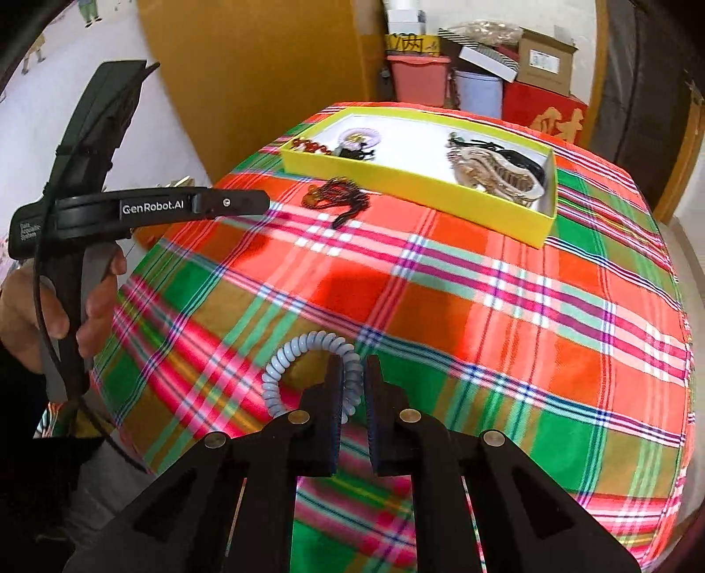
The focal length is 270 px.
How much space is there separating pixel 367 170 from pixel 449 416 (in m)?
0.202

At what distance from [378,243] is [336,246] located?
0.104 feet

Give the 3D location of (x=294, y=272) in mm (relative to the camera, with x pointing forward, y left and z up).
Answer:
(200, 42, 18)

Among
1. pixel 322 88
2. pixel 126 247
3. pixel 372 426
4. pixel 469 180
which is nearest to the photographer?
pixel 372 426

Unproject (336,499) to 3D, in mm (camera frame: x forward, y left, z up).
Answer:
(110, 7, -103)

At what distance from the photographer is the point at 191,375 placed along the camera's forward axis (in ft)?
0.532

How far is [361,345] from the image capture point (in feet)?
0.521

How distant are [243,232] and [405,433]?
0.745ft

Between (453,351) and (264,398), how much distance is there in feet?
0.361

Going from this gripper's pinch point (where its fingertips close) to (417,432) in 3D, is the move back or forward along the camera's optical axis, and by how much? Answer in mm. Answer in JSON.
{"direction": "back", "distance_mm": 64}

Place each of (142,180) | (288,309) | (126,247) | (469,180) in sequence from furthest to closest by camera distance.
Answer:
(142,180), (126,247), (469,180), (288,309)

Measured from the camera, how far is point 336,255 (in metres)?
0.202

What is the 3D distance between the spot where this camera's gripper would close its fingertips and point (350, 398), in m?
0.015

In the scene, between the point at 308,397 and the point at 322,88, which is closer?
the point at 308,397

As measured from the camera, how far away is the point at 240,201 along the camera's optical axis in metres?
0.164

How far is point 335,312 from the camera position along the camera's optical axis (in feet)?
0.571

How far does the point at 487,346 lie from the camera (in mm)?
145

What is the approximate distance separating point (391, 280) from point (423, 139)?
224 millimetres

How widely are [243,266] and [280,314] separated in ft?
0.206

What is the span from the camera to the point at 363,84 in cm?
60.7

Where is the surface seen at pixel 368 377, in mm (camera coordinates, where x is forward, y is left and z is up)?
(98, -7, -30)

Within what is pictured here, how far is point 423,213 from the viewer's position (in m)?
0.216

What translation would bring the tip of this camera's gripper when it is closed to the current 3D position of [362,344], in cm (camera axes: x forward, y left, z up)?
(3.0, -0.6, 0.8)

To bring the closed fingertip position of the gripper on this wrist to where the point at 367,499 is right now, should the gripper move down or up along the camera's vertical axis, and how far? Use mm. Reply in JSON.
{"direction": "down", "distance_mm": 66}

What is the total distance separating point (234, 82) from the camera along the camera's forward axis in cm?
64.1

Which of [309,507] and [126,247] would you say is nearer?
[309,507]

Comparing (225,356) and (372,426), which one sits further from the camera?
(225,356)
